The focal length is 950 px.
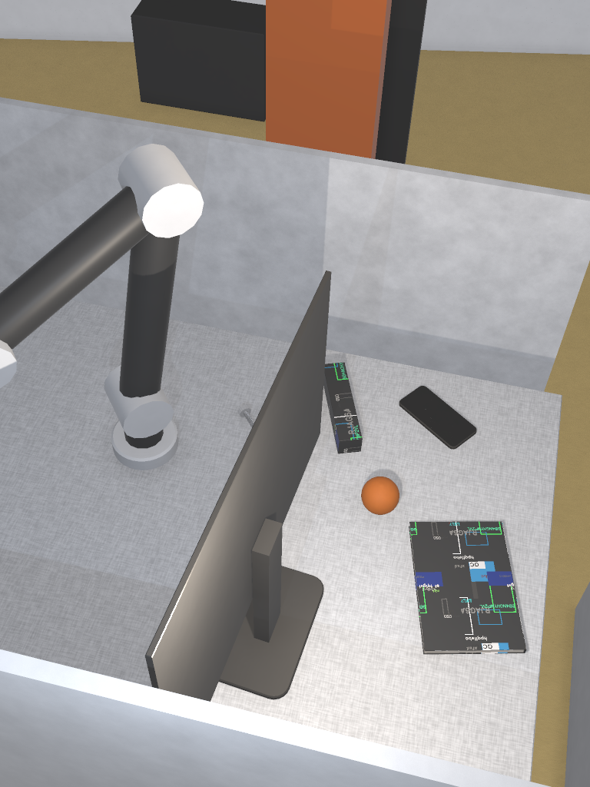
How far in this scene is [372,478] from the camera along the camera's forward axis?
5.422 ft

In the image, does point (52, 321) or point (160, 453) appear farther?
point (52, 321)

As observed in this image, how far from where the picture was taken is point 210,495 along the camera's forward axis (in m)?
1.69

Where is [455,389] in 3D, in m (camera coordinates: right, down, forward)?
(0.313, -0.008, 1.857)

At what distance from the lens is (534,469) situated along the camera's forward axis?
1.74 m

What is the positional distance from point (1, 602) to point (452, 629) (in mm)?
730

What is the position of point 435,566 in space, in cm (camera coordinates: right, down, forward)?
(23.6, 29.0, 158.9)

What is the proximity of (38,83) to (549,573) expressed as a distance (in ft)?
9.36

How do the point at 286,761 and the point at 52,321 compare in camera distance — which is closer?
the point at 286,761

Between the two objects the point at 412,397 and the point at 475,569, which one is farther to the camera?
the point at 412,397

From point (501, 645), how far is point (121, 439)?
2.442ft

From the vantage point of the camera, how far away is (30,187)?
2143 millimetres

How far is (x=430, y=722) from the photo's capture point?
1.44 m

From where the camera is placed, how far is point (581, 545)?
2577 mm

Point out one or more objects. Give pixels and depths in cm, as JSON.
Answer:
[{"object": "bolt", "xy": [246, 413], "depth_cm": 178.6}, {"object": "box", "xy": [342, 409], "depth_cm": 176.7}]

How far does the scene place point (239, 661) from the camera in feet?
4.85

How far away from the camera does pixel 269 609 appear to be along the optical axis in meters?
1.42

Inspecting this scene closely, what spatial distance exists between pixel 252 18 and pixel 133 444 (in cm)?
240.8
